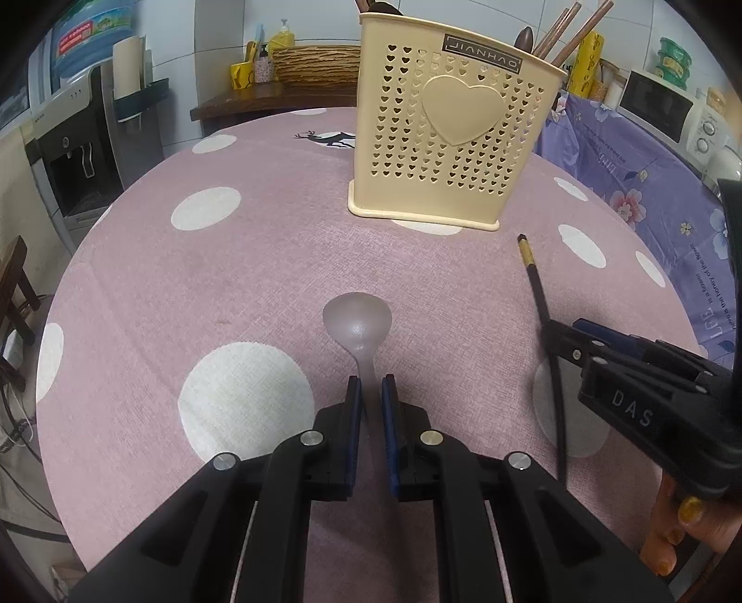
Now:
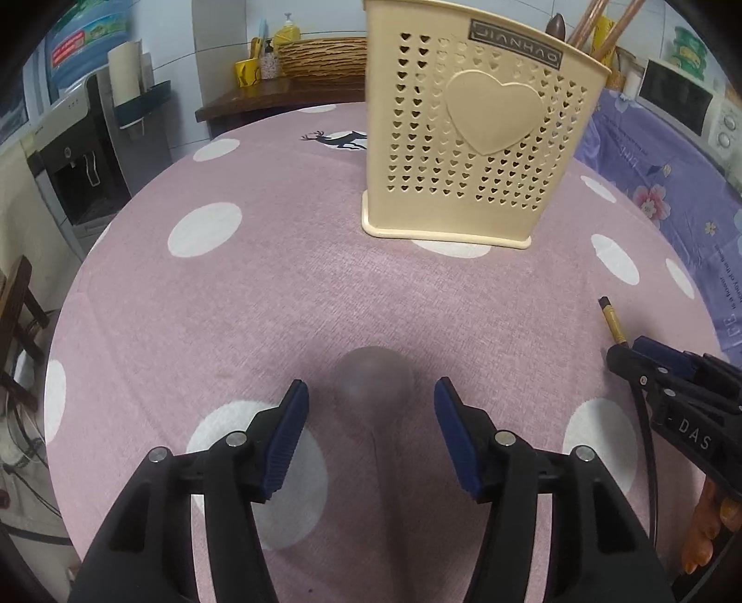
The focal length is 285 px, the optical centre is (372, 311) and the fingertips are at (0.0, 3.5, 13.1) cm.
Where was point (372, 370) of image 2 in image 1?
[356, 308]
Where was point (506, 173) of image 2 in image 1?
[473, 161]
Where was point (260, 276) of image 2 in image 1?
[258, 245]
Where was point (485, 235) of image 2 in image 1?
[457, 217]
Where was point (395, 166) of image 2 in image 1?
[378, 154]
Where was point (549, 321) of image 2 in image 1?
[515, 287]
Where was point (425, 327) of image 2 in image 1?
[402, 285]
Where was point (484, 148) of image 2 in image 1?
[454, 140]
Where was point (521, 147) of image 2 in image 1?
[485, 139]
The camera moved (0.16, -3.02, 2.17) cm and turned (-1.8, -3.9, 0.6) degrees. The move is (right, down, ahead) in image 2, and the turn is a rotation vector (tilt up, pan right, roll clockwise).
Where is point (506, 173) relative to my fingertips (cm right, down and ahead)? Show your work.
Same point in image 1: (473, 161)
Lens distortion: too large to triangulate
Depth by eye ≈ 14.6 cm
Right of the camera ≈ 8.2 cm
Down from the camera ≈ -8.5 cm
From the fingertips = (right, down, depth) - fingertips = (8.2, -8.5, 14.6) - (0.0, 3.5, 13.1) = (8.2, -12.0, 1.5) cm
Between the fingers? no
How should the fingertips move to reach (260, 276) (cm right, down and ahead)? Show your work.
Same point in image 1: (258, 245)
Lens distortion: too large to triangulate
Depth by eye ≈ 16.7 cm
Right of the camera ≈ -6.9 cm
Down from the camera ≈ -2.2 cm
From the fingertips = (right, down, depth) - fingertips = (-6.9, -2.2, 16.7) - (0.0, 3.5, 13.1) = (-6.9, -5.7, 3.6) cm
Between the fingers? no
